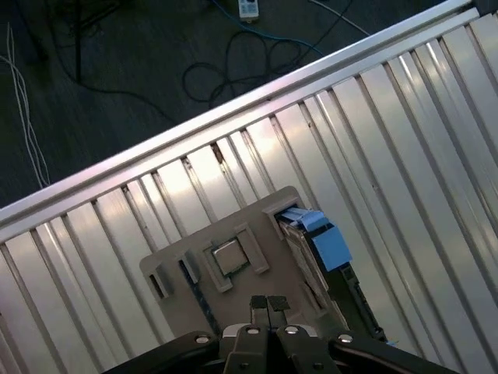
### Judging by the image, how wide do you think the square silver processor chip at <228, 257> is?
Roughly 3.3 centimetres.

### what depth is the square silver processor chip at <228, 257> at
Roughly 35.7 centimetres.

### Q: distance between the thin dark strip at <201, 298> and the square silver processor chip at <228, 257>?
Roughly 5.6 centimetres.

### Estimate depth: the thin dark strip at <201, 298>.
Roughly 35.2 centimetres.

